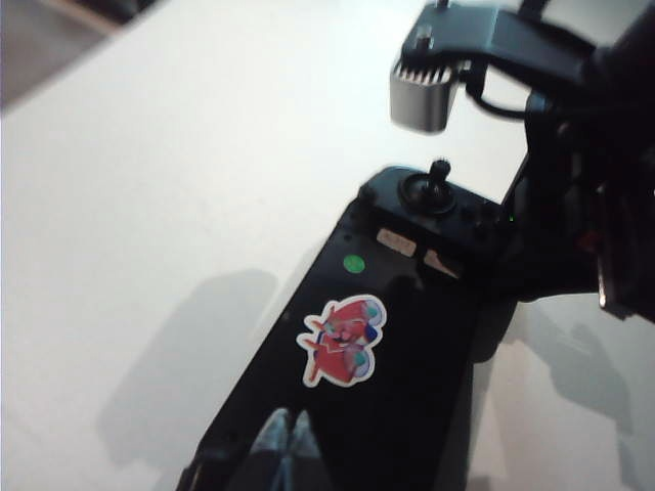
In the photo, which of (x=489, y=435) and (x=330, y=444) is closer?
(x=330, y=444)

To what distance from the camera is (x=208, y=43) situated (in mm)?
338

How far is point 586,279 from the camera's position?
0.191m

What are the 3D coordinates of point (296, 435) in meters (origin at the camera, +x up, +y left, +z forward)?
(-0.036, 0.008, 0.088)

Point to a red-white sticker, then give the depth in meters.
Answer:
[343, 341], 0.190 meters

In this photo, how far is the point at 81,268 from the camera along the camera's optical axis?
212 mm

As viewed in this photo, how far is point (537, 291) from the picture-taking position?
21.7cm

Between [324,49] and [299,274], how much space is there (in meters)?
0.217

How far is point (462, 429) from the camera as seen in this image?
210mm

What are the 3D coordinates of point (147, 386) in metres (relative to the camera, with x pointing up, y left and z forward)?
(-0.056, 0.076, 0.188)

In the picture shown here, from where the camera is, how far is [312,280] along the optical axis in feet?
0.679

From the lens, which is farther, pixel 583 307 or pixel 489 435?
pixel 583 307

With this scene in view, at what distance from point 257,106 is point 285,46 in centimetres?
8.0

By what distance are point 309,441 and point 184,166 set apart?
21.2 centimetres

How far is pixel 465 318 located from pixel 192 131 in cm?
19.1

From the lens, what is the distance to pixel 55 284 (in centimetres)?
20.4

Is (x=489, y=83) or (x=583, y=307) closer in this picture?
(x=583, y=307)

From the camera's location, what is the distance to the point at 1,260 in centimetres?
20.4
